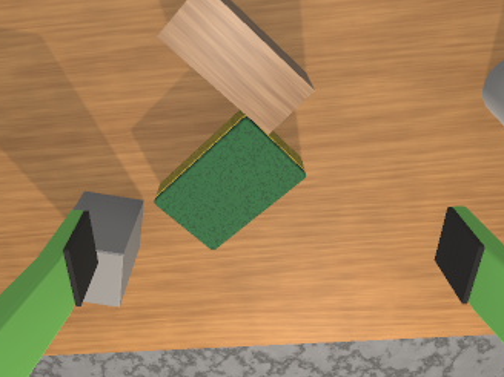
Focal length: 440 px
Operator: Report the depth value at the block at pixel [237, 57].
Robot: approximately 29.7 cm
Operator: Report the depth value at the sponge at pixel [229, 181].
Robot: approximately 36.4 cm
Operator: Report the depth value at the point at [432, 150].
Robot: approximately 39.0 cm
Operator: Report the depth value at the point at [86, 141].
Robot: approximately 37.8 cm
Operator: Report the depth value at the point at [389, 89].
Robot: approximately 36.1 cm
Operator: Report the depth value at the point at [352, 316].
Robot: approximately 48.7 cm
